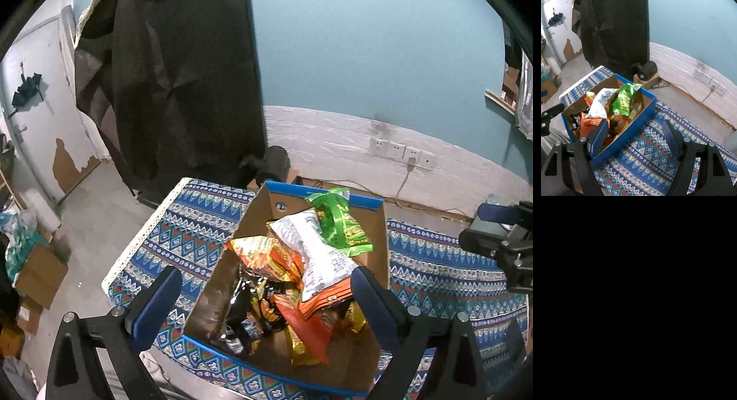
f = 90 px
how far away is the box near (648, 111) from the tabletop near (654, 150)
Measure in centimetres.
Straight line: 14.4 cm.
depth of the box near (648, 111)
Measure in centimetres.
Looks like 30.5 cm.
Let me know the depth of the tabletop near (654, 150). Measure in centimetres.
Approximately 28.7 cm.
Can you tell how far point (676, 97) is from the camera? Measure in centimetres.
It's about 89.3 cm away.
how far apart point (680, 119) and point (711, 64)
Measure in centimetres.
Approximately 54.8 cm.
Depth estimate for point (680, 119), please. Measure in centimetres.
The depth is 34.3 cm.
